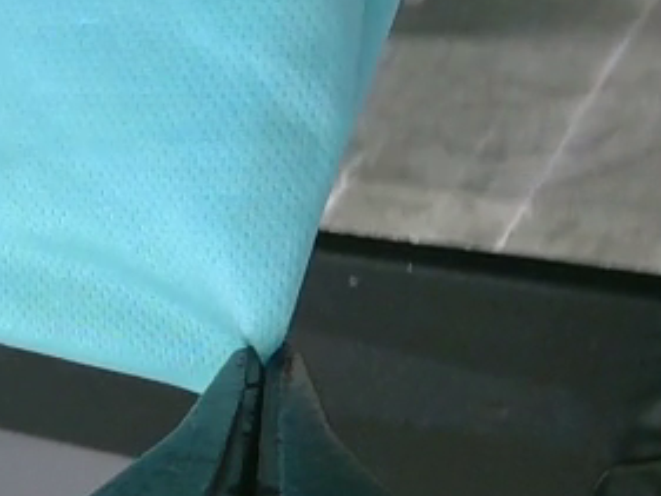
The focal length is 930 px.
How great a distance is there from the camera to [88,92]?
0.149 meters

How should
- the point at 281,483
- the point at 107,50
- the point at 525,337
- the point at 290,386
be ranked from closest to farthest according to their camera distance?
the point at 281,483 → the point at 290,386 → the point at 107,50 → the point at 525,337

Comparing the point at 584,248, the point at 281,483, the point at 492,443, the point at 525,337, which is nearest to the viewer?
the point at 281,483

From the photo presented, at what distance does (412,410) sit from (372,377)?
0.017 m

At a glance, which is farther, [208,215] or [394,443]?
[394,443]

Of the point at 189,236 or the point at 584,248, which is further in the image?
the point at 584,248

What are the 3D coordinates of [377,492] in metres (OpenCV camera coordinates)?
(0.005, 0.024, 0.090)

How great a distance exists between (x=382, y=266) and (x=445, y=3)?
8.1 cm

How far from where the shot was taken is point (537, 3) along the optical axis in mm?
201

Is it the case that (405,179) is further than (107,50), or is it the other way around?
(405,179)

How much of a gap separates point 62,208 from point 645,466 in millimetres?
195

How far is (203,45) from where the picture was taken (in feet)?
0.464

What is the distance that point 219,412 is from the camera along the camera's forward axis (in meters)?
0.113

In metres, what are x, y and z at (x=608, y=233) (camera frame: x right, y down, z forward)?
(0.069, -0.003, 0.232)

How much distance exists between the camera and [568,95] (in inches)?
8.35

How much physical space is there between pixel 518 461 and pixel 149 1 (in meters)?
0.200

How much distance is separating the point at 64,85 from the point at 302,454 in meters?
0.082

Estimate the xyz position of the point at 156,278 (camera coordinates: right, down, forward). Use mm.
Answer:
(-28, 5, 147)

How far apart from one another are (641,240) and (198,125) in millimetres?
132

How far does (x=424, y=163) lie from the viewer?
0.235 meters

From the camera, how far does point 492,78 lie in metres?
0.215

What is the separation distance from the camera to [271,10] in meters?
0.139

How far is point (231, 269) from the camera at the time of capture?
0.141 m
